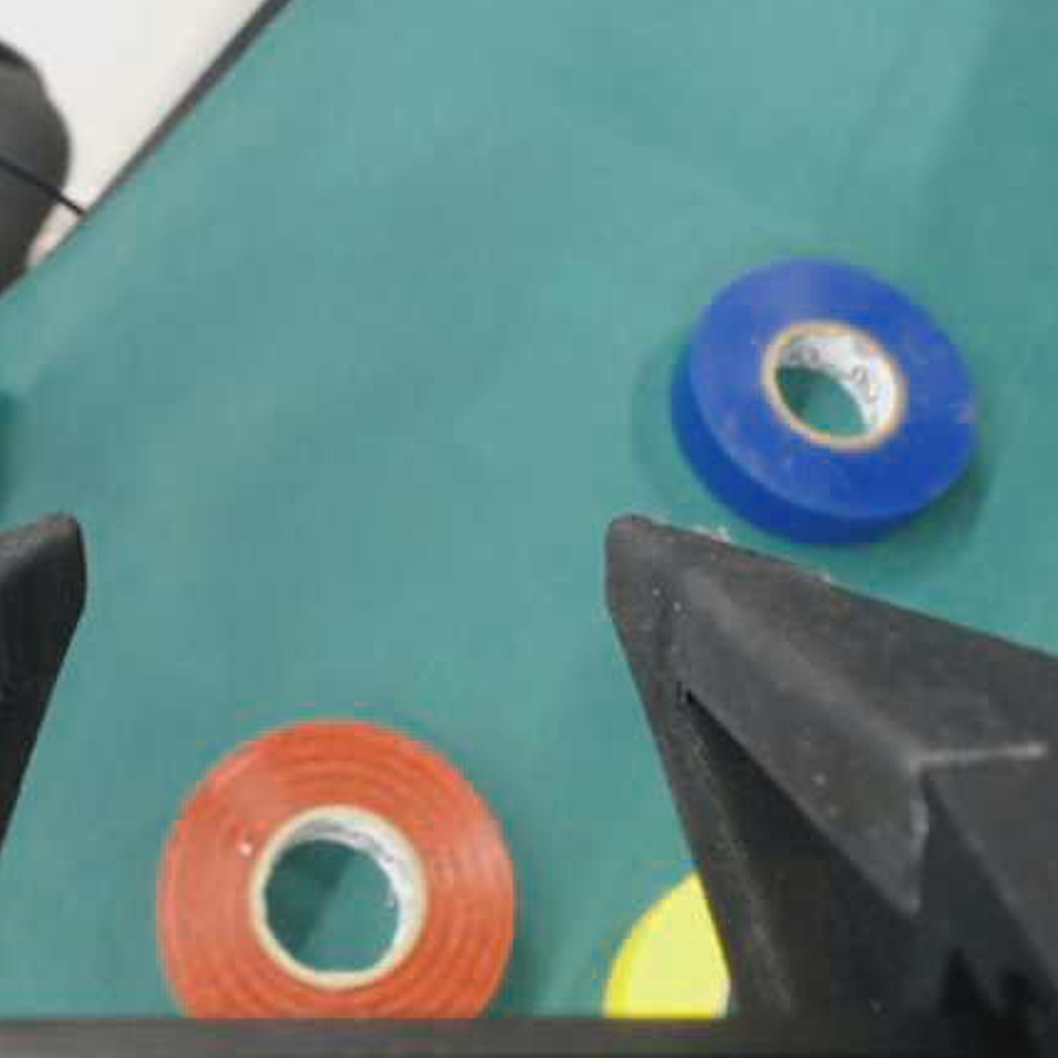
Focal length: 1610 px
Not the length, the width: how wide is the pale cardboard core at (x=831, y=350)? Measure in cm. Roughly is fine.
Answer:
around 4 centimeters
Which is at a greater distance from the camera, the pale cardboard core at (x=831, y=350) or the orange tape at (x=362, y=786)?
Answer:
the pale cardboard core
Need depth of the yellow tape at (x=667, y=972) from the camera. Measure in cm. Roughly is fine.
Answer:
around 33 centimeters
